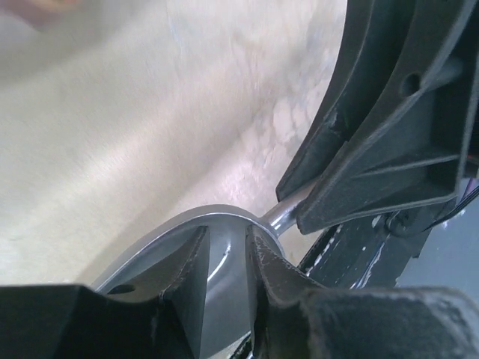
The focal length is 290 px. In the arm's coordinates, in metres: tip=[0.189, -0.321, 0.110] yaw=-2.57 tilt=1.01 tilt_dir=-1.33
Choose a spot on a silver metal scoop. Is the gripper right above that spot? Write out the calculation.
Silver metal scoop: pixel (228, 253)
Where the gripper would land: (219, 229)
Gap right in the picture ≈ 0.013 m
Gap up in the picture ≈ -0.015 m
Picture right, in the arm's axes = (cos(yaw), sin(yaw)) = (cos(-2.57), sin(-2.57)) = (-0.841, -0.541)
Picture up, in the arm's axes = (-sin(yaw), cos(yaw)) = (0.541, -0.841)
Move = gap right × picture right + gap up × picture up = 0.013 × (-0.841, -0.541) + (-0.015) × (0.541, -0.841) = (-0.019, 0.006) m
Goal = tip + move = (0.189, -0.321) + (-0.019, 0.006) = (0.170, -0.315) m
Length of the move = √((-0.019)² + 0.006²) = 0.01992 m
Lined up (within 0.02 m)? 0.01992 < 0.02, so yes
